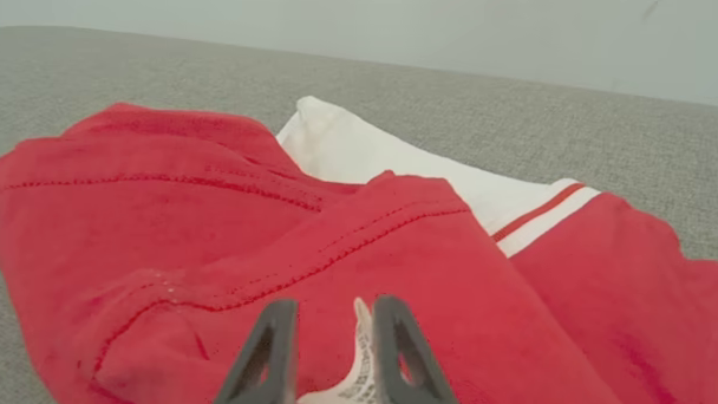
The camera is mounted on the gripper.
Depth check: which is nearer the camera, the spot at pixel [439, 139] or the spot at pixel [331, 2]? It looks like the spot at pixel [439, 139] is nearer.
Report the depth value at the spot at pixel [546, 326]. In inches, please. That's 5.4in.
is the spot at pixel [79, 360] closer than 3in to the camera no
Based on this photo, what's the distance between the spot at pixel [298, 93] and the spot at pixel [79, 360], in inches? About 8.2in, straight-line.
Of the spot at pixel [78, 349] and the spot at pixel [436, 223], which lies nearer to the camera? I'd say the spot at pixel [78, 349].
